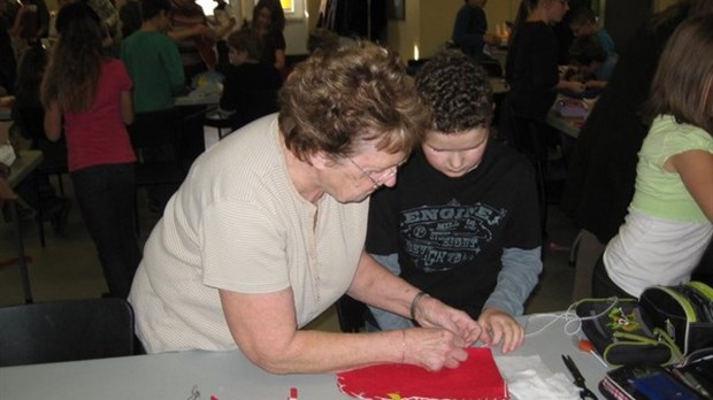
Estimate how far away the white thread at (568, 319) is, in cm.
177.0
